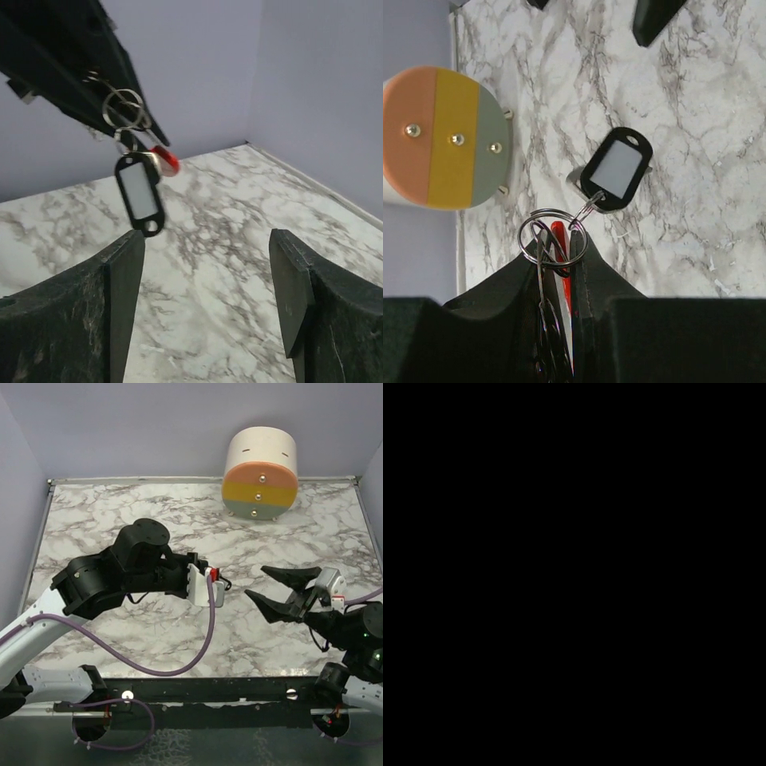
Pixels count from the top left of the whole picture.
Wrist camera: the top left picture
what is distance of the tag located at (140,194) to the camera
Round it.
Approximately 20 cm

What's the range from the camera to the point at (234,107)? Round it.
Approximately 101 cm

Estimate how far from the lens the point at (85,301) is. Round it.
Approximately 9 cm

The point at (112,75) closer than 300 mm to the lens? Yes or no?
Yes

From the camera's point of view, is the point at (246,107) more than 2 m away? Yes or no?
No

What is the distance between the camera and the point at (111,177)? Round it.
Approximately 84 cm

